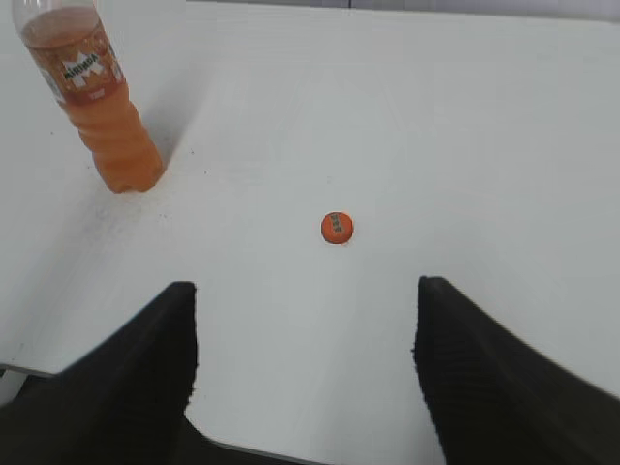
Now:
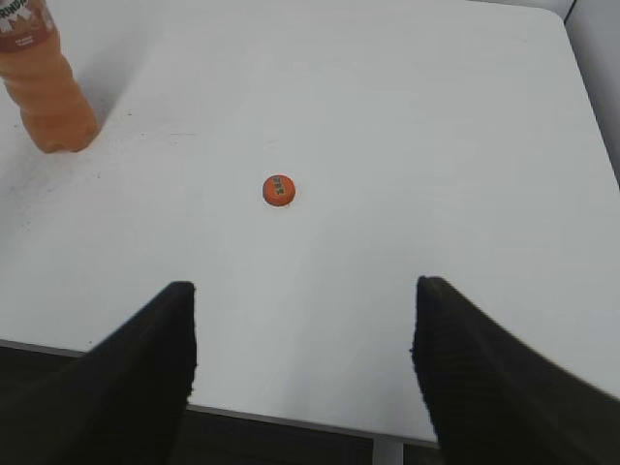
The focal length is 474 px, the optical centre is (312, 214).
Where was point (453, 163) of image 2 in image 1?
[519, 196]
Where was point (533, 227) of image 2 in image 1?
[609, 266]
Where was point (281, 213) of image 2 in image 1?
[336, 252]
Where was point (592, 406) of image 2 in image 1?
on the gripper
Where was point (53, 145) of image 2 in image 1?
[122, 186]
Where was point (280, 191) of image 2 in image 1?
[338, 229]
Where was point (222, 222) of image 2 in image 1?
[281, 261]
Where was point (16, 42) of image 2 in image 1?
[89, 95]
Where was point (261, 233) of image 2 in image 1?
[319, 273]
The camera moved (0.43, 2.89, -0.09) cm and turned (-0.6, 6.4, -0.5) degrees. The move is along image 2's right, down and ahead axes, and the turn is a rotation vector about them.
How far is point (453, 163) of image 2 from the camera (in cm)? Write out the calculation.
Same point in image 1: (519, 196)
Lens distortion: small
Without the rotation = (519, 196) rotated by (0.6, -6.4, 0.5) degrees = (459, 193)
Shift in y = 193 - 163 = 30 px
Pixels from centre = 193 - 214 = -21 px
Depth = (focal length × move down - pixels from centre × move ahead) / shift = (474 × 2.89 - (-21) × (-0.09)) / 30 = (1369.86 - 1.89) / 30 = 1367.97 / 30 = 45.6 cm
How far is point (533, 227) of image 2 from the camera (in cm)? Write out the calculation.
Same point in image 1: (609, 266)
Lens distortion: small
Without the rotation = (609, 266) rotated by (0.6, -6.4, 0.5) degrees = (539, 260)
Shift in y = 260 - 227 = 33 px
Pixels from centre = 260 - 214 = 46 px
Depth = (focal length × move down - pixels from centre × move ahead) / shift = (474 × 2.89 - 46 × (-0.09)) / 33 = (1369.86 - (-4.14)) / 33 = 1374 / 33 = 41.6 cm
